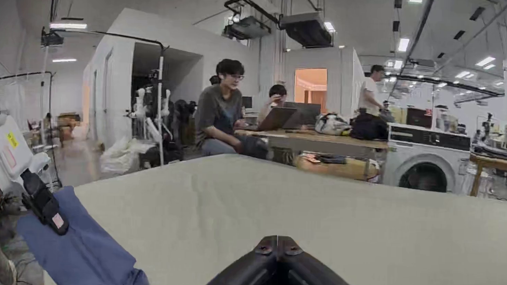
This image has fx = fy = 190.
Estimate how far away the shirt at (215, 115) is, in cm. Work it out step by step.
Physical span ≈ 41.2 cm
Edge pixels: (195, 115), (242, 115)
Apparent span = 242 - 195 = 47 px
Distance = focal length × physical span / apparent span = 190 × 41.2 / 47 = 166.6 cm
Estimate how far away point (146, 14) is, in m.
2.827
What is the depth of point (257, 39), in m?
5.710
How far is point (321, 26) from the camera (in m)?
4.525
